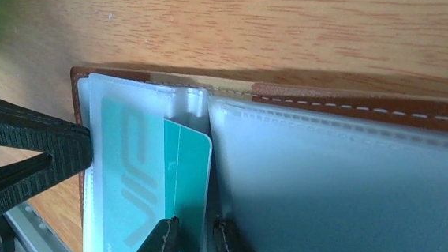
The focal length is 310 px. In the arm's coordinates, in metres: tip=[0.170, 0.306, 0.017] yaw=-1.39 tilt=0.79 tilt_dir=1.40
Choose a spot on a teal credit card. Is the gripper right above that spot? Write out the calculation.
Teal credit card: at (154, 157)
Where the gripper would land: (196, 235)
Error right in the picture ≈ -0.016 m
Error up in the picture ≈ 0.022 m
Picture right, in the arm's axes = (cos(yaw), sin(yaw)) = (cos(-1.39), sin(-1.39)) = (0.180, -0.984)
Picture up, in the arm's axes = (-sin(yaw), cos(yaw)) = (0.984, 0.180)
Move = error right · picture right + error up · picture up = -0.016 · (0.180, -0.984) + 0.022 · (0.984, 0.180) = (0.019, 0.020) m
New position = tip + move = (0.170, 0.306) + (0.019, 0.020) = (0.189, 0.326) m
Length of the move = √(0.019² + 0.020²) = 0.028 m
Lined up (within 0.02 m)? 0.028 ≥ 0.02, so no
